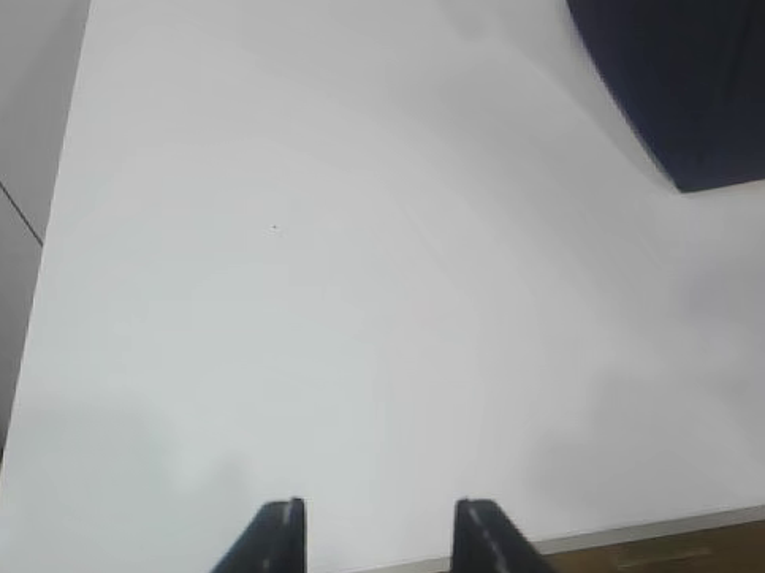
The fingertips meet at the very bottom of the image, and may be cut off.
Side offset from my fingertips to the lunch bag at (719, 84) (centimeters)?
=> 16.4 centimeters right
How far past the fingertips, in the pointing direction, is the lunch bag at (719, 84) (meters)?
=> 0.293 meters
